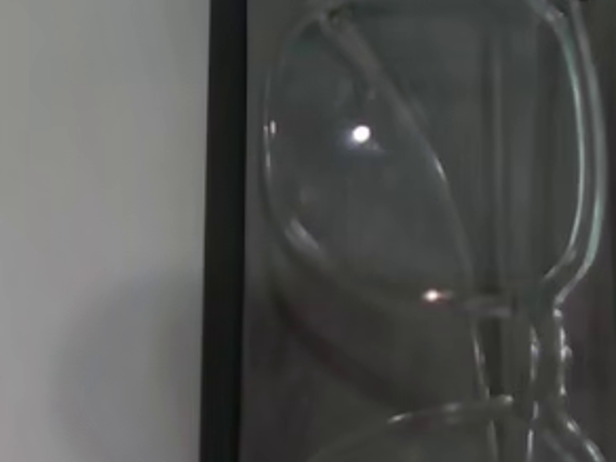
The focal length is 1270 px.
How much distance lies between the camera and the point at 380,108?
0.233 m

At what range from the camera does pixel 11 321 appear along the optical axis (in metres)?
0.209

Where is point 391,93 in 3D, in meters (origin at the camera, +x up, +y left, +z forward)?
(0.025, -0.015, 0.234)

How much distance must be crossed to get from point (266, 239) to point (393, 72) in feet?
0.130

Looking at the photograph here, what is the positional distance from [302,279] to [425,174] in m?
0.030

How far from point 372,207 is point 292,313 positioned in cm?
2.4

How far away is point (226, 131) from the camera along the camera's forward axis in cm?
22.7

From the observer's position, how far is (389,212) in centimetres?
22.8

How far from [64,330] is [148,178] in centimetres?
3.2

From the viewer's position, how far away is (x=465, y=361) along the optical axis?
226mm

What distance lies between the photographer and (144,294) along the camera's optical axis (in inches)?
8.67

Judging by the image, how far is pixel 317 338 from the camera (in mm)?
222

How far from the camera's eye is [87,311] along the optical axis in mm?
215

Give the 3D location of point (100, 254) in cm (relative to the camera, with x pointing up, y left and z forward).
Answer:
(-0.4, 3.6, 21.8)

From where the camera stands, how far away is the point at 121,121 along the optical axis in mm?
225

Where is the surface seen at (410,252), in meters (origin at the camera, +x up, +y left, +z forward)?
(-0.004, -0.018, 0.227)

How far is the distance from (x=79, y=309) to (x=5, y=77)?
1.67 inches

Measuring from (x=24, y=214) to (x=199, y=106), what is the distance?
4.0 centimetres
